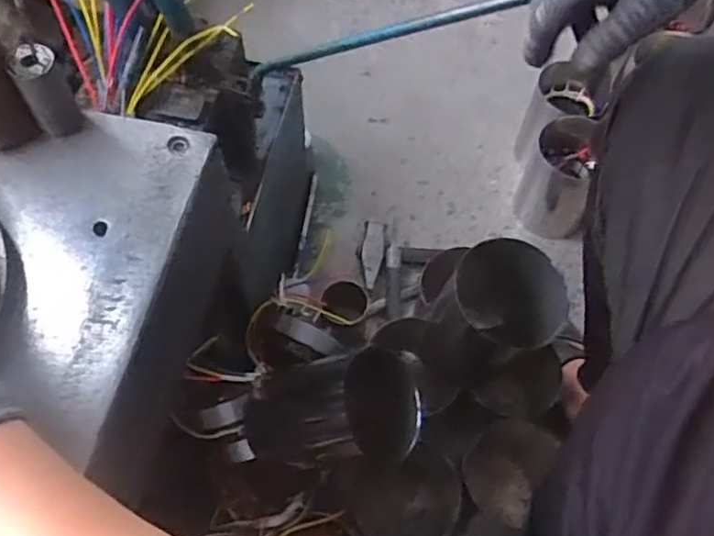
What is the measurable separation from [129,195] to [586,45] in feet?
1.23

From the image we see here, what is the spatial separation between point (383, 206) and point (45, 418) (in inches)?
28.24

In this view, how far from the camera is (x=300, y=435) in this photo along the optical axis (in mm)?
701

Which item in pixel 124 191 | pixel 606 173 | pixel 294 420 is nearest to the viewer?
pixel 124 191

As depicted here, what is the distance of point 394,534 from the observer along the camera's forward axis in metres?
0.82

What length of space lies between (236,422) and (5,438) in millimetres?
392

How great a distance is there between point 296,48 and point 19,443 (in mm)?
1065

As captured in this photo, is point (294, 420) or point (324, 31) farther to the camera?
point (324, 31)

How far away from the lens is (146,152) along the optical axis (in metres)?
0.56

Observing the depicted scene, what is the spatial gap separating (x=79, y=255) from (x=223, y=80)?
0.31 m

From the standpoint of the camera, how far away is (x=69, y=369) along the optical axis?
0.47 metres

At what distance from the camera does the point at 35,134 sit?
1.850ft

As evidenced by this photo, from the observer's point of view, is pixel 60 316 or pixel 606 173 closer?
pixel 60 316

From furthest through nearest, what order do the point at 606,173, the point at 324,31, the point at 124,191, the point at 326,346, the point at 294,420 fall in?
the point at 324,31 > the point at 326,346 > the point at 294,420 > the point at 606,173 > the point at 124,191

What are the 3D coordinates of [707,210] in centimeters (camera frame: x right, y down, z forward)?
(30.1, -4.9, 55.2)

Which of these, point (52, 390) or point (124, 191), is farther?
point (124, 191)

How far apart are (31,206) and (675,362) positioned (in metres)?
0.50

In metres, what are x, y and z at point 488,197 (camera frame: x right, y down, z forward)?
(0.227, -0.120, 1.104)

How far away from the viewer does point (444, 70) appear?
1190mm

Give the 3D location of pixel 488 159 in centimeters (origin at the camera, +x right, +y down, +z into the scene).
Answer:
(23.3, -19.1, 113.2)

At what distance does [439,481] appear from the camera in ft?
2.75

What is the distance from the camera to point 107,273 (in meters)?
0.50

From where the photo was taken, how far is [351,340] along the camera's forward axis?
0.96m
